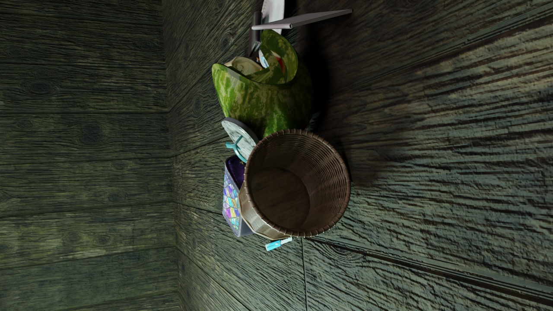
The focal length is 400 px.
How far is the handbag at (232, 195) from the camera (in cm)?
124.5
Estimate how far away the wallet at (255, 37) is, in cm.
120.9
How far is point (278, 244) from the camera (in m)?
1.172
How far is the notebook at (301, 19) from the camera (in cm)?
87.0
